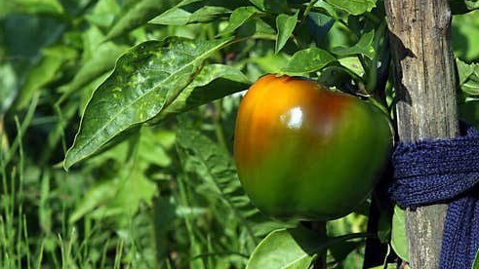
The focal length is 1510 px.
**Question:** Would you say the green pepper located at (x=309, y=148) is wider than 10cm?
Options: Yes | No
**Answer:** No

**Question:** From this vantage point, how far off is the green pepper located at (x=309, y=148)?
Options: 42cm | 74cm
**Answer:** 74cm

